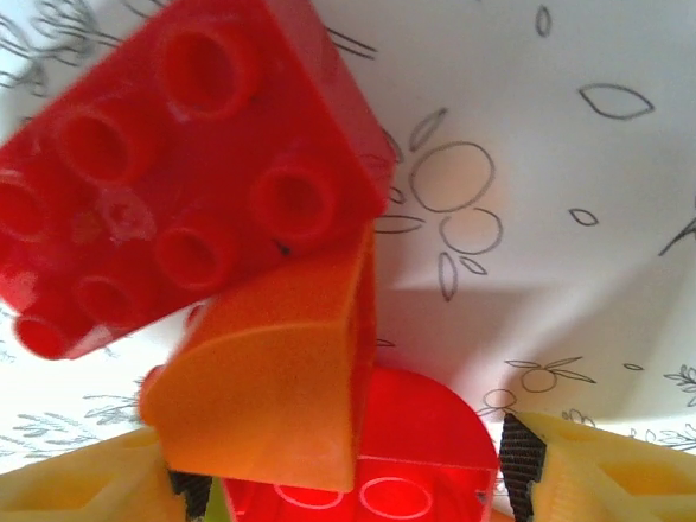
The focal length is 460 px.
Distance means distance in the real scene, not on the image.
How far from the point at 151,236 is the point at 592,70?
63 mm

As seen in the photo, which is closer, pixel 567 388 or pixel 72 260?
pixel 72 260

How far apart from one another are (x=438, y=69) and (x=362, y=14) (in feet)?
0.041

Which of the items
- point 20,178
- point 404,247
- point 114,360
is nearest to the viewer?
point 20,178

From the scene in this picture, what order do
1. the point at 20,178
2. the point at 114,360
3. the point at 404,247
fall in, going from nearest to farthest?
the point at 20,178 → the point at 404,247 → the point at 114,360

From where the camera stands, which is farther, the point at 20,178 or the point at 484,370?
the point at 484,370

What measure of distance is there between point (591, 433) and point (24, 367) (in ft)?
0.415

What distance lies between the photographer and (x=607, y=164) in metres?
0.067

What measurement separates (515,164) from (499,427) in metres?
0.059

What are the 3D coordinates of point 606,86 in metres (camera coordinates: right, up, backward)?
(0.035, 0.024, -0.062)

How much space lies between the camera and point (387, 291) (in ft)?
0.278

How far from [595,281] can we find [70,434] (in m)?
0.135

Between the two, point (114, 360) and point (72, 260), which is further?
point (114, 360)

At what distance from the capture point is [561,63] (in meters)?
0.061

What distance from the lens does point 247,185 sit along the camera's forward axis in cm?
5.5

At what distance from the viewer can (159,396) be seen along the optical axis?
6.1 centimetres

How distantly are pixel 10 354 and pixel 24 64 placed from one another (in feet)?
0.241

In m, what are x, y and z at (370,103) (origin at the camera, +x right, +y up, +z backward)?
(0.003, 0.023, -0.068)

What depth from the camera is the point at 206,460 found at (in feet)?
0.217

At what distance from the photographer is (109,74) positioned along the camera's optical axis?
0.168ft

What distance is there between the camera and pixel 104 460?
0.234 ft

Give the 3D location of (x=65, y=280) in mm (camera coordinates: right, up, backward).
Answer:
(-42, -3, -68)

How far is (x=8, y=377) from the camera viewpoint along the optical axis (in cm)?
11.7
